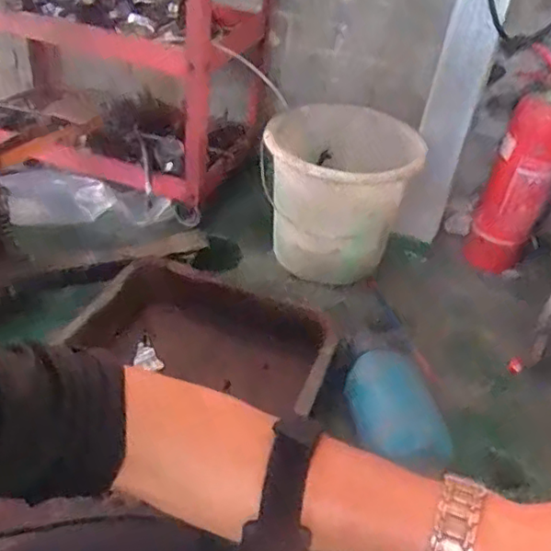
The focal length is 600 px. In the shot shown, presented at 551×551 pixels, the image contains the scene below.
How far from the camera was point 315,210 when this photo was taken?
1197 mm

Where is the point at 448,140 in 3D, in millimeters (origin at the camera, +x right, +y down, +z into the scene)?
(357, -280, 1273)

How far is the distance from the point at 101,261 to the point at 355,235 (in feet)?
1.686

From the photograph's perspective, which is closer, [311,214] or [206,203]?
[311,214]

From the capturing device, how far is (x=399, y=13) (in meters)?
1.415

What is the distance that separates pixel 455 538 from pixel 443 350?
39.69 inches

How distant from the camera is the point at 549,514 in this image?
0.282 m

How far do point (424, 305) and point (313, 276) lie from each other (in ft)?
0.808

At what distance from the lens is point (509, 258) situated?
141.3 centimetres

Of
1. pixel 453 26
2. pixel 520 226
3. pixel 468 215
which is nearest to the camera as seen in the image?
pixel 453 26

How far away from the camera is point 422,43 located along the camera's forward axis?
1468 millimetres

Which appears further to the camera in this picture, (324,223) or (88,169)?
(88,169)

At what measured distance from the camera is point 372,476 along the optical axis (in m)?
0.314

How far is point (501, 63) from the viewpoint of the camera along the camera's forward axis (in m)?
1.370

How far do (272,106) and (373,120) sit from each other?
1.202ft

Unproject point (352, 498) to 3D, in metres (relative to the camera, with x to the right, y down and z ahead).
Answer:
(0.039, 0.113, 0.305)

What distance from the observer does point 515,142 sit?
1.286 metres

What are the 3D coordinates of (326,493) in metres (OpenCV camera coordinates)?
(0.025, 0.111, 0.304)

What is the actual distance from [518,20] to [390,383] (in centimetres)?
86.2

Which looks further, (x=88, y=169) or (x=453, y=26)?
(x=88, y=169)

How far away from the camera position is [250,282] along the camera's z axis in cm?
136.9

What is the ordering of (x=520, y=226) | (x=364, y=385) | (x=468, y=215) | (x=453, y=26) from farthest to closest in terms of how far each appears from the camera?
(x=468, y=215) > (x=520, y=226) > (x=453, y=26) > (x=364, y=385)

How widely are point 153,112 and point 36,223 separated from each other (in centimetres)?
41.9
